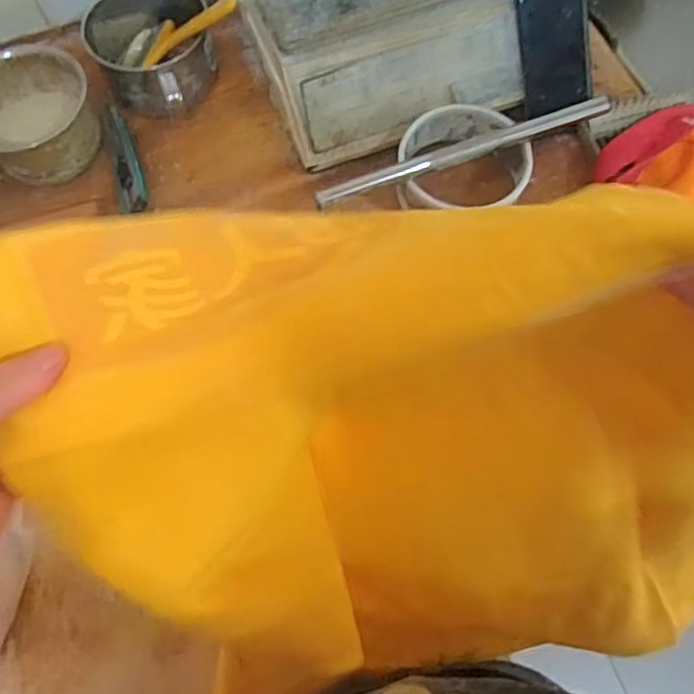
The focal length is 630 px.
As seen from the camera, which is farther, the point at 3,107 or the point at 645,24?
the point at 645,24

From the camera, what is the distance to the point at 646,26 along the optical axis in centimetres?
82.5

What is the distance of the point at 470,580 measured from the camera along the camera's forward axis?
1.516 feet

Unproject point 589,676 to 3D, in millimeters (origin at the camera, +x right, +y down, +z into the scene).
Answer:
(468, 634, 1238)

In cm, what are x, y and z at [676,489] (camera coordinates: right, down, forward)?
(21.4, 9.2, 41.6)

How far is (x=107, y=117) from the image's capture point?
2.274 ft

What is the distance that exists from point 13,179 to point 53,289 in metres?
0.468

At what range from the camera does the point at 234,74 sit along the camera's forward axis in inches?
28.94

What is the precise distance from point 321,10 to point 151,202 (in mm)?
259

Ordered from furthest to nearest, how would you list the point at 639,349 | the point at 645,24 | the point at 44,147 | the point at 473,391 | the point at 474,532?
the point at 645,24 > the point at 44,147 > the point at 474,532 > the point at 473,391 > the point at 639,349

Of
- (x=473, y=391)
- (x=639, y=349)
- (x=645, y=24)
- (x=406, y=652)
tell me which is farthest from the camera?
(x=645, y=24)

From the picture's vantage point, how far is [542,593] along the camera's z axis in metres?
0.458

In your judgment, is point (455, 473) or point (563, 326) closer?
point (563, 326)

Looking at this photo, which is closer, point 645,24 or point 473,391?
point 473,391

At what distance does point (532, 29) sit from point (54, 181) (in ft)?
1.755

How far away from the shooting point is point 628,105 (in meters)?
0.699

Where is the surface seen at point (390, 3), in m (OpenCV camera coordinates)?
(0.043, -0.341, 0.617)

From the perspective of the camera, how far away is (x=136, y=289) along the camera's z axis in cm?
31.2

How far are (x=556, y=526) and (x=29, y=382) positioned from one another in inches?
13.32

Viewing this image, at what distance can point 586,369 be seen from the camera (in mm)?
372

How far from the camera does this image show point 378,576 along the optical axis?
1.525 feet

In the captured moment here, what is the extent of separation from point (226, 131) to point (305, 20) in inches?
6.14

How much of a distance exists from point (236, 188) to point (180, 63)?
143mm
